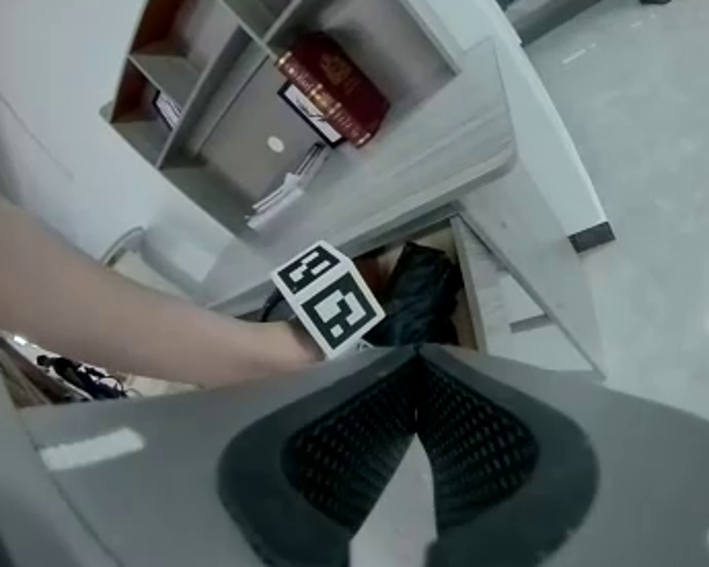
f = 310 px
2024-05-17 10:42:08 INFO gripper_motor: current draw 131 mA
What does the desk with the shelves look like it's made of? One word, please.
Wood
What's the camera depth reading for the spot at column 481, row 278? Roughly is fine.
0.35 meters
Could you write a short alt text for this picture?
A tilted view past a dark gripper shows a person's arm reaching toward an open drawer in a grey desk.
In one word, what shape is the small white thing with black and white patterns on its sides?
Cube
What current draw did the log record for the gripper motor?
131 mA
